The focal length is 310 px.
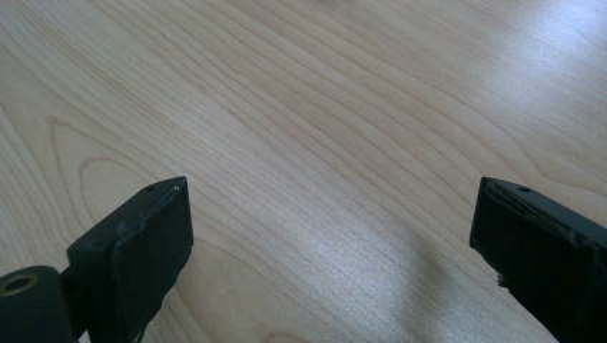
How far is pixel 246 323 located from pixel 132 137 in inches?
3.56

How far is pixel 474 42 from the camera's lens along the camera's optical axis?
17.2 centimetres

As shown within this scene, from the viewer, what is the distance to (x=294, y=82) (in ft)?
0.500

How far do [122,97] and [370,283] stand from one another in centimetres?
13.5

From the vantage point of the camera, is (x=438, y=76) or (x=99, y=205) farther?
(x=438, y=76)

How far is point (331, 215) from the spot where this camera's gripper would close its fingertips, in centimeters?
1.3

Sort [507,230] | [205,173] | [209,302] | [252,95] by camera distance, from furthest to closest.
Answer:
1. [252,95]
2. [205,173]
3. [209,302]
4. [507,230]

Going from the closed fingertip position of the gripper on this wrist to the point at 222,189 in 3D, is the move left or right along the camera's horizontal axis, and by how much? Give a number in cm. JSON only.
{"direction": "left", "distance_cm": 4.1}

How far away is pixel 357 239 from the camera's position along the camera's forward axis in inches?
4.55

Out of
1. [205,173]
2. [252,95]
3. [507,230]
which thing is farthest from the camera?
[252,95]

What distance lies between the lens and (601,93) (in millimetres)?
156

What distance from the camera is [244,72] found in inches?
6.09

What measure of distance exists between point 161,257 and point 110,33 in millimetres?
148

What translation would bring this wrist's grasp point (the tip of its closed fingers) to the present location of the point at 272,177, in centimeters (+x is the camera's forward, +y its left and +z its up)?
(1.4, 2.1, 0.4)

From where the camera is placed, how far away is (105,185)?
0.122m

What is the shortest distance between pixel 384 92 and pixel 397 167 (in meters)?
0.042

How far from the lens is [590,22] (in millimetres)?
185

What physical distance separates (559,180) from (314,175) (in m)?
0.104

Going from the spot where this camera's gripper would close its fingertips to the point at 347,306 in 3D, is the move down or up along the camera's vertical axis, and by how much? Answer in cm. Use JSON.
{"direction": "down", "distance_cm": 3.9}

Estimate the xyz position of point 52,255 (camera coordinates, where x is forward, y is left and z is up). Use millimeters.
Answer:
(108, 88, -30)

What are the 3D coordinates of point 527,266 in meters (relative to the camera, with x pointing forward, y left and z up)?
(0.070, -0.051, -0.022)

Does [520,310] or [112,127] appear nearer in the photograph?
[520,310]

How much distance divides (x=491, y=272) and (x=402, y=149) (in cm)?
5.7

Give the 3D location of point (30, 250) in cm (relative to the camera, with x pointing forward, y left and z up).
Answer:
(10.9, 9.6, -2.8)

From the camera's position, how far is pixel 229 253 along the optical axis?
111 mm

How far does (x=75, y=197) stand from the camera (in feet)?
0.390

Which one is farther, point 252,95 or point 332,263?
point 252,95
